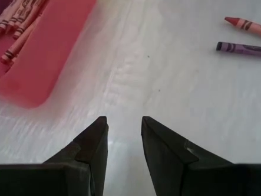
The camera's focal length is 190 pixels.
For the TCP to aim directly at the red tray seen at (58,50), the required in-plane correction is 0.056 m left and 0.032 m up.
The approach-axis offset between the TCP and the red tray seen at (58,50) is 0.087 m.
